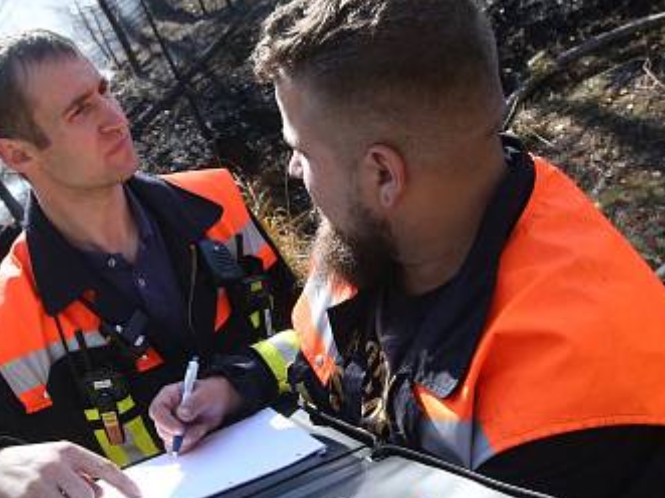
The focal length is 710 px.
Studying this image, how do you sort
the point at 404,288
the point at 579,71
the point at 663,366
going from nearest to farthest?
the point at 663,366 < the point at 404,288 < the point at 579,71

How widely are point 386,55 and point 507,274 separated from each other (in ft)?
1.69

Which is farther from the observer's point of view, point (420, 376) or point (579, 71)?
point (579, 71)

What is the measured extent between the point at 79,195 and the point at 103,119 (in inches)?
10.7

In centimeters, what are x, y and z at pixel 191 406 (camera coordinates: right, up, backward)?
(-37, -41, -180)

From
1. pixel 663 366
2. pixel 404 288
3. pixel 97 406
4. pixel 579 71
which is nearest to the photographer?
pixel 663 366

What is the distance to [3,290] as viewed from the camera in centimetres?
219

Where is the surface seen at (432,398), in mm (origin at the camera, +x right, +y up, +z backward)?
(194, -313, -1505)

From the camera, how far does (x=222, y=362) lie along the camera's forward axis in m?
2.03

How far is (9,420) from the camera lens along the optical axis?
6.85 feet

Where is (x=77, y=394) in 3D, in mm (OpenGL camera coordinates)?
(-843, -478, -2200)

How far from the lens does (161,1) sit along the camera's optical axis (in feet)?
68.5

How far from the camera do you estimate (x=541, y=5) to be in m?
7.71

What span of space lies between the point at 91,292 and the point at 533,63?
5.59 meters

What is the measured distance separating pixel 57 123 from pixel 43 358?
802mm

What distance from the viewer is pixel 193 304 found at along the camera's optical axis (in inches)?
96.5

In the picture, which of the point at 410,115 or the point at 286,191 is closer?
the point at 410,115

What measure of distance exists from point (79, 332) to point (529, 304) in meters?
1.43

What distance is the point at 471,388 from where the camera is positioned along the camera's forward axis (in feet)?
4.65

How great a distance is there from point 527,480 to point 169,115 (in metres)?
10.8

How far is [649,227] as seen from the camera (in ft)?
15.3

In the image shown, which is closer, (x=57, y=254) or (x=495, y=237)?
(x=495, y=237)

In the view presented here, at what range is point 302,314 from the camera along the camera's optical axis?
6.73 ft
